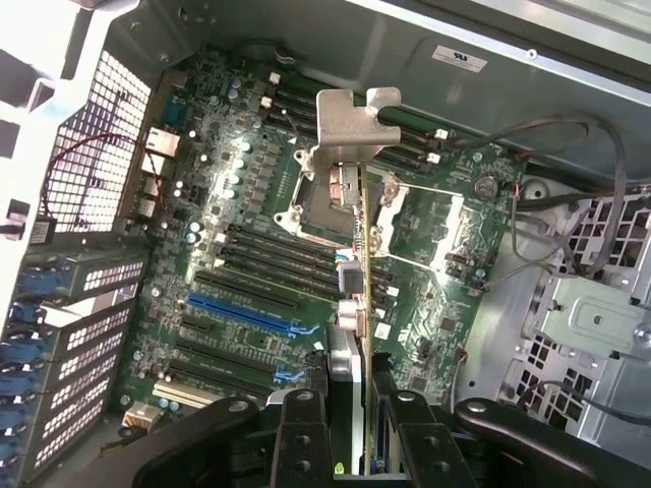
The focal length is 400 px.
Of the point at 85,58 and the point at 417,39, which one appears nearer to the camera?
the point at 85,58

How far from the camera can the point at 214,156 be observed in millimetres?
337

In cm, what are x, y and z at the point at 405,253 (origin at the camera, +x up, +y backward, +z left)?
(-0.4, -34.6, -7.0)

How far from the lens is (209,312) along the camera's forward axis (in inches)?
13.56

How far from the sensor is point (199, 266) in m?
0.34

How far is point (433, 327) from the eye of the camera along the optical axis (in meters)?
0.35

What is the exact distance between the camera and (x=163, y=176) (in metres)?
0.32

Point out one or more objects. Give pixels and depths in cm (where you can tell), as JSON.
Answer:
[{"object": "CPU socket", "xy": [314, 187], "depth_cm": 33.9}, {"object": "gpu", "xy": [352, 276]}, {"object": "motherboard", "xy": [235, 203], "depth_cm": 34.0}]

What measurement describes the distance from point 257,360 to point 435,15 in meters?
0.28

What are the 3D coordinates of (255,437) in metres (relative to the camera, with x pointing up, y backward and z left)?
(-0.047, -0.098, 0.017)

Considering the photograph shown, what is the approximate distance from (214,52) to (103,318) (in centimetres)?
23.0

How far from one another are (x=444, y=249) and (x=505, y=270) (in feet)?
0.30

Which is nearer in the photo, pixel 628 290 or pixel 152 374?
pixel 628 290

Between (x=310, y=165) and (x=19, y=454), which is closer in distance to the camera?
(x=19, y=454)

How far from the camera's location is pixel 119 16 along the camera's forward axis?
0.20 meters

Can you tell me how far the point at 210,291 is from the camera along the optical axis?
343 mm

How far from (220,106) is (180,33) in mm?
83

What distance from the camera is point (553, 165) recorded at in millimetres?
352
